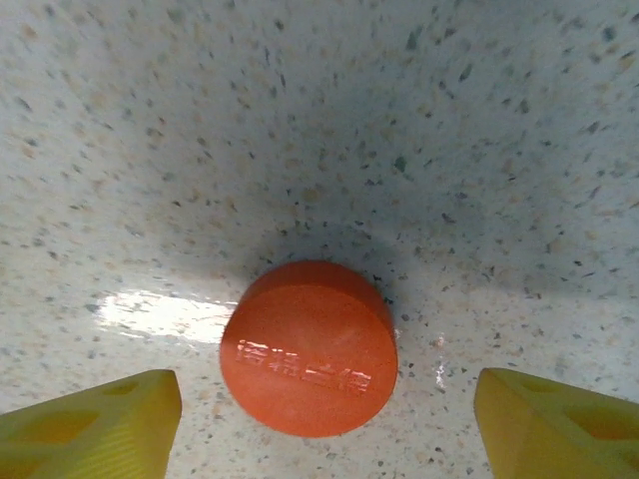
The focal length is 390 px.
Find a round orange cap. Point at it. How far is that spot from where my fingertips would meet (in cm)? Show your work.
Where the fingertips would meet: pixel (326, 388), depth ≈ 9.3 cm
Round orange cap: pixel (308, 347), depth ≈ 10.7 cm
Ahead = object depth − fingertip depth = 10.7 − 9.3 = 1.4 cm
Right of the fingertips ≈ -0.5 cm
Down from the fingertips ≈ -0.6 cm
Distance = √(ahead² + right² + down²) = √(1.4² + (-0.5)² + (-0.6)²) = 1.6 cm
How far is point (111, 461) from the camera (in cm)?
6.5
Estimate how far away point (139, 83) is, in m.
0.108
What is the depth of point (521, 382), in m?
0.080
